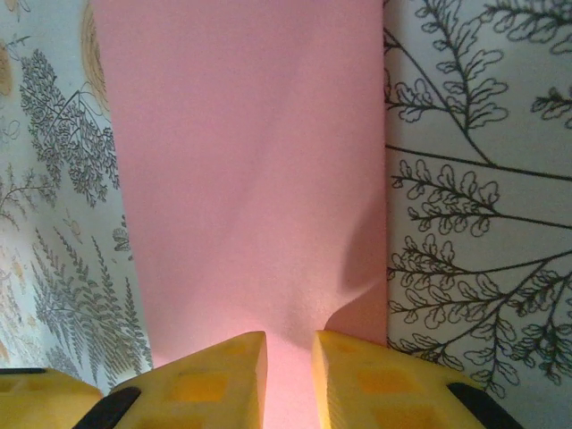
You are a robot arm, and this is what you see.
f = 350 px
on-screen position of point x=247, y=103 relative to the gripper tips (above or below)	Above.
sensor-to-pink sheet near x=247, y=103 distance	0.085 metres.
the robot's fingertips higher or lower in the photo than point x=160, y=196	Lower.
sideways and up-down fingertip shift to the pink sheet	Left 0.011 metres; up 0.060 metres.
